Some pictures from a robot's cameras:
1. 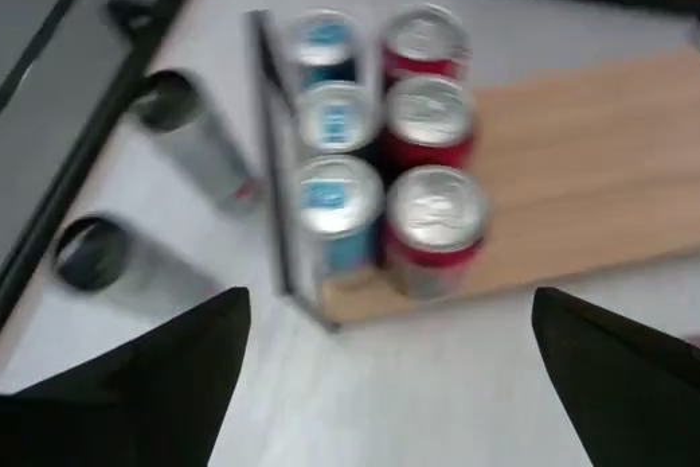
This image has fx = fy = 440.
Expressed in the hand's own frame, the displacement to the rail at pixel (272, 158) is 5.5 centimetres left, 0.7 centimetres up and 15.6 centimetres forward.
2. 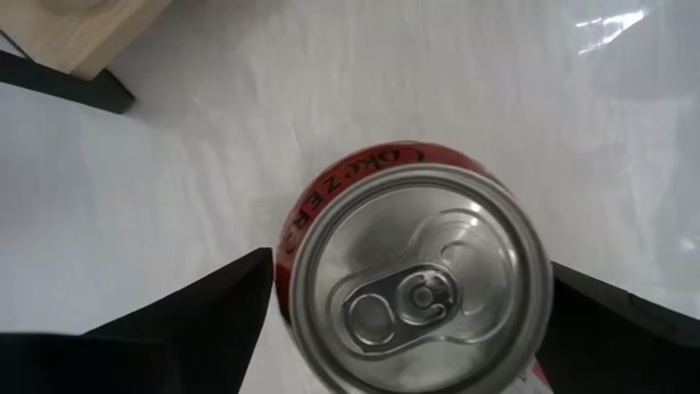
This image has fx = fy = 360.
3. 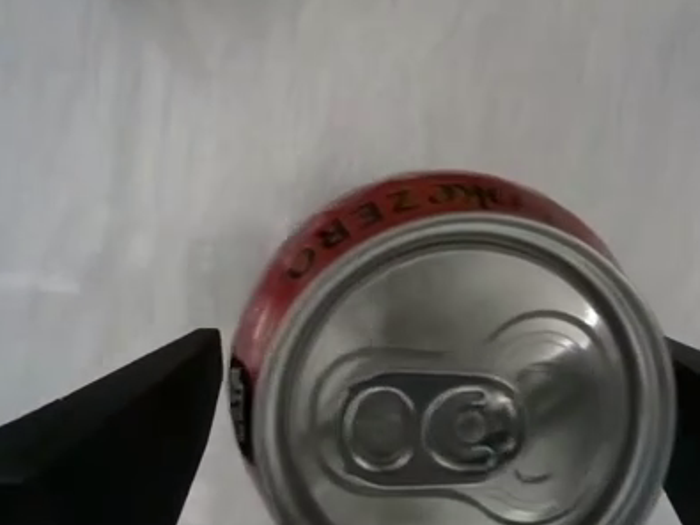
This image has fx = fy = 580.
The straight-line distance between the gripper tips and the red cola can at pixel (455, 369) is 3.1 centimetres.
